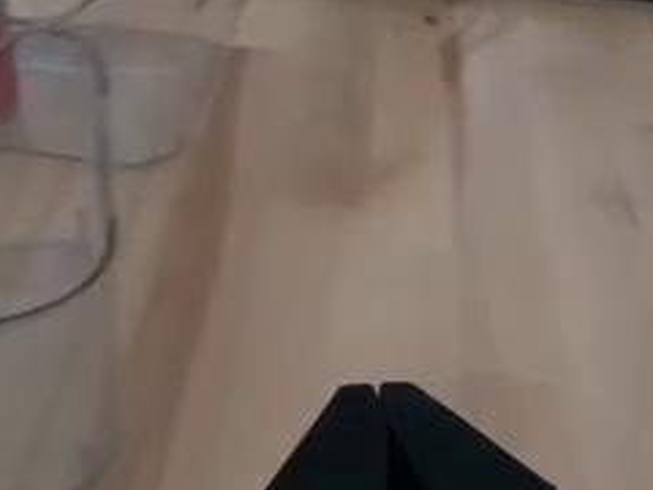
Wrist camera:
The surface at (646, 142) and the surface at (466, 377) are 22 centimetres apart.
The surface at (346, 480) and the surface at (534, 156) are 44 centimetres apart.
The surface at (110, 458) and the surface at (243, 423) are 5 centimetres apart.
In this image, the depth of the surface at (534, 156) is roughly 50 centimetres.
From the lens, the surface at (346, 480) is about 8 centimetres away.
